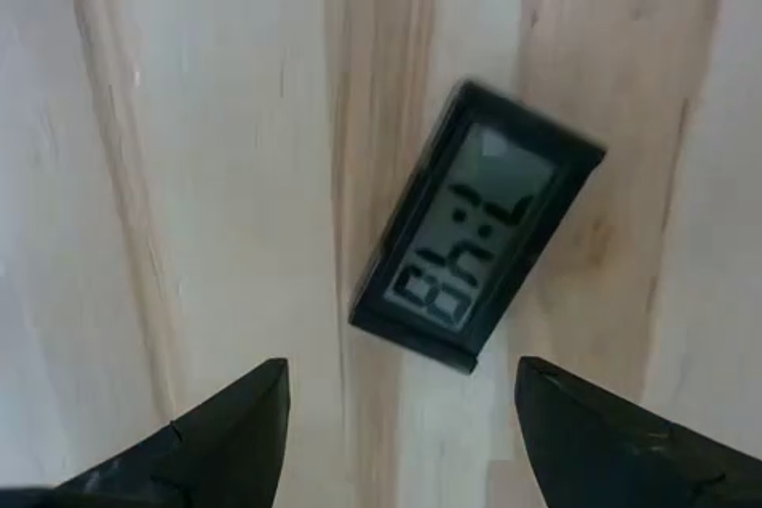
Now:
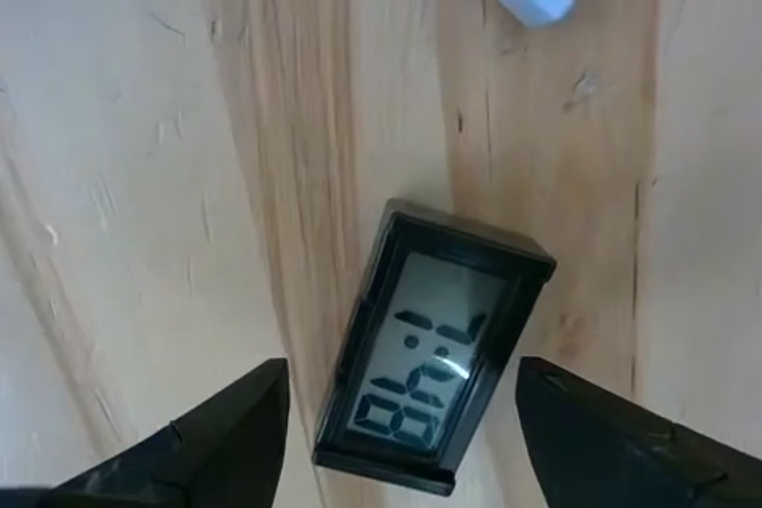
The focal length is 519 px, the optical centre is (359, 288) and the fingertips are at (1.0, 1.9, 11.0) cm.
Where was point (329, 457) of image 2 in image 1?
[363, 318]
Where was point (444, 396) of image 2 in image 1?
[480, 277]
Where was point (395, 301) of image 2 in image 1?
[451, 173]
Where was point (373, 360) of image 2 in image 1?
[420, 230]
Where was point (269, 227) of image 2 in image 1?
[340, 100]
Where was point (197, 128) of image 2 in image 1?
out of view
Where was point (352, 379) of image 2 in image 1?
[397, 246]
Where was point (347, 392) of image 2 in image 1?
[391, 258]
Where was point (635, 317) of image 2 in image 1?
[662, 235]
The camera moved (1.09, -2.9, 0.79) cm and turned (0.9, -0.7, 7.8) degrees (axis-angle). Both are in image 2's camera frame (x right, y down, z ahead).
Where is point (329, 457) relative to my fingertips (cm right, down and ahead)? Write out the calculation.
Same point in image 1: (363, 318)
Lens distortion: small
Corrected for the turn = (363, 318) rotated by (-0.9, 0.7, -7.8) degrees = (374, 325)
Shift in y = 325 - 457 = -132 px
Pixels from centre = 325 - 288 = 37 px
Depth = (focal length * move down - pixels from centre * move ahead) / shift = (519 * (-2.9) - 37 * 0.79) / (-132) = (-1505.1 - 29.23) / (-132) = -1534.33 / (-132) = 11.6 cm
Right of the camera = (x - centre x) * depth / focal length = (329 - 359) * 11.6 / 519 = -0.7 cm
Down from the camera = (y - centre y) * depth / focal length = (457 - 288) * 11.6 / 519 = 3.8 cm
From the fingertips = (right, down, depth) - fingertips = (-0.7, 3.8, 11.6) - (1.0, 1.9, 11.0) = (-1.7, 1.9, 0.6) cm
Between the fingers? no
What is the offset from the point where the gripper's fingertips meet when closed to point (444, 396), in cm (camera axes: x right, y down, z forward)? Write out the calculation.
Same point in image 1: (480, 277)
Lens distortion: small
Corrected for the turn = (480, 277) rotated by (-0.9, 0.7, -7.8) degrees = (485, 268)
Shift in y = 268 - 396 = -128 px
Pixels from centre = 268 - 288 = -20 px
Depth = (focal length * move down - pixels from centre * move ahead) / shift = (519 * (-2.9) - (-20) * 0.79) / (-128) = (-1505.1 - (-15.8)) / (-128) = -1489.3 / (-128) = 11.6 cm
Right of the camera = (x - centre x) * depth / focal length = (444 - 359) * 11.6 / 519 = 1.9 cm
Down from the camera = (y - centre y) * depth / focal length = (396 - 288) * 11.6 / 519 = 2.4 cm
From the fingertips = (right, down, depth) - fingertips = (1.9, 2.4, 11.6) - (1.0, 1.9, 11.0) = (0.9, 0.5, 0.6) cm
Between the fingers? yes
